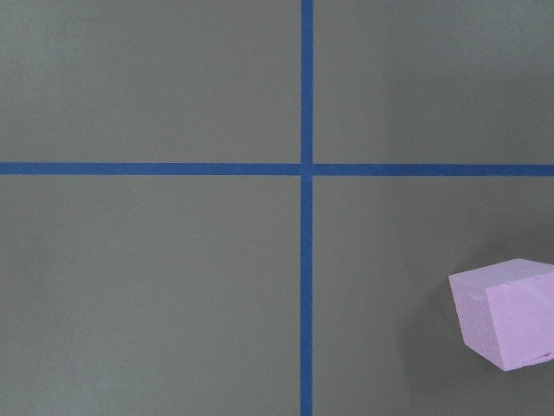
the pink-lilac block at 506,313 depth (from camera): 0.27 metres
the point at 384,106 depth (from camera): 0.34 metres
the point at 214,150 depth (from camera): 0.34 metres
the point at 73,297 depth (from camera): 0.34 metres
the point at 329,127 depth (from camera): 0.34 metres
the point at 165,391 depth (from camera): 0.34 metres
